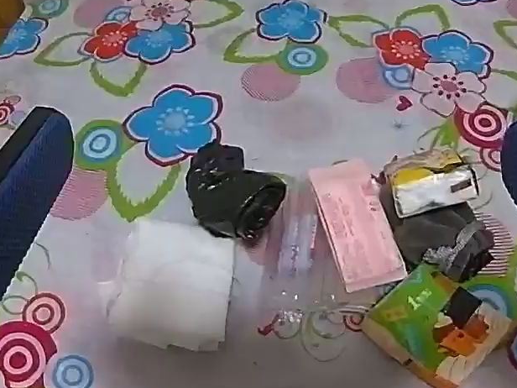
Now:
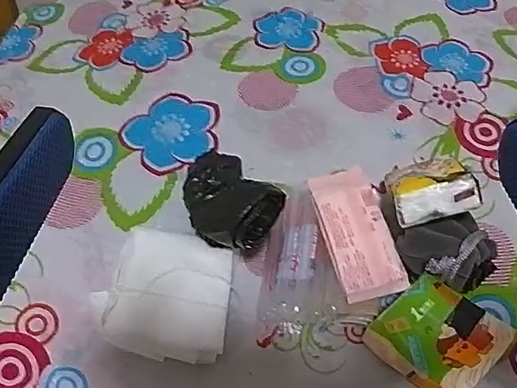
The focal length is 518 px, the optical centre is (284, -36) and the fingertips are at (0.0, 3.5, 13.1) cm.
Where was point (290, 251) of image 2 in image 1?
[290, 240]
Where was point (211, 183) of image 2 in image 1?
[214, 174]
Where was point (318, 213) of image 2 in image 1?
[318, 204]
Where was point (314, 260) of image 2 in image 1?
[313, 250]
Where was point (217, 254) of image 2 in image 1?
[219, 244]
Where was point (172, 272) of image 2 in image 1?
[175, 262]
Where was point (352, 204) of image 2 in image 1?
[352, 195]
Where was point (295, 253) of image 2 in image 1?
[295, 242]
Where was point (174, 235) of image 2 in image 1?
[178, 226]
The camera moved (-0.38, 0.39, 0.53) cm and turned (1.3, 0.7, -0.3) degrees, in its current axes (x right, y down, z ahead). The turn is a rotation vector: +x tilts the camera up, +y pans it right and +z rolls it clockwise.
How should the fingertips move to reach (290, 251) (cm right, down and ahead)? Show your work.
Same point in image 1: (290, 240)
Lens distortion: too large to triangulate
Depth by eye ≈ 28.6 cm
Right of the camera ≈ 0.4 cm
Down from the camera ≈ 17.7 cm
Offset = (right, down, depth) - fingertips = (0.4, 17.7, 28.6) - (0.0, 3.5, 13.1) = (0.4, 14.2, 15.5) cm
If I closed now, would that point be between the fingertips? no
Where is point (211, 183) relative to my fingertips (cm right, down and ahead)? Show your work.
Same point in image 1: (214, 174)
Lens distortion: too large to triangulate
Depth by eye ≈ 32.2 cm
Right of the camera ≈ -4.8 cm
Down from the camera ≈ 14.6 cm
Offset = (right, down, depth) - fingertips = (-4.8, 14.6, 32.2) - (0.0, 3.5, 13.1) = (-4.8, 11.1, 19.1) cm
If I closed now, would that point be between the fingertips? no
